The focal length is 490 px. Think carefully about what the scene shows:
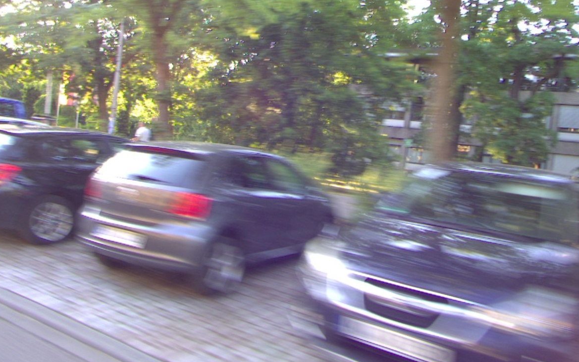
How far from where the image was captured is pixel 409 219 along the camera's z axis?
4.02 meters

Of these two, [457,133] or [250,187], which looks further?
[457,133]

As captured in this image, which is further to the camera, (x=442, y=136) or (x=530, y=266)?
(x=442, y=136)

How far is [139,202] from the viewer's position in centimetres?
469

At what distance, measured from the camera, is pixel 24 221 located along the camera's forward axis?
5948 millimetres

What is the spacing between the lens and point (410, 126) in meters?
44.0

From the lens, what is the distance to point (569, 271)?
2980 millimetres

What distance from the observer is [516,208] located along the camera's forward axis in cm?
557

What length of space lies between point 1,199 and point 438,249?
5007mm

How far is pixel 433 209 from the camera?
16.5 feet

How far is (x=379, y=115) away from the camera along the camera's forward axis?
730 inches

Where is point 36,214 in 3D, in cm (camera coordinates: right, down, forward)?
(-304, 39, 602)

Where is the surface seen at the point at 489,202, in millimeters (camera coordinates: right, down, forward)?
(2360, 246, 5695)

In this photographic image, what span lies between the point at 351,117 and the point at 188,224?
1350 centimetres

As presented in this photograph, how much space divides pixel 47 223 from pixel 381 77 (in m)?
15.0

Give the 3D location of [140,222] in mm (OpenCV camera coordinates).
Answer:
(-1392, 366, 4649)

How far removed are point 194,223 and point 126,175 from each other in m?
0.92

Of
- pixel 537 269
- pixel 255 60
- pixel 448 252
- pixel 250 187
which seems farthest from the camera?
pixel 255 60

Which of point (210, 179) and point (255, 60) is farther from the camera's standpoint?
point (255, 60)

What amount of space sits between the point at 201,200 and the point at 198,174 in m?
0.30

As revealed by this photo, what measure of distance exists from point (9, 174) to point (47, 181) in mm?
414

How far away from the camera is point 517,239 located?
3.43 meters

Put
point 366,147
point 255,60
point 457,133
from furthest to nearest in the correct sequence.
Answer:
point 457,133, point 255,60, point 366,147
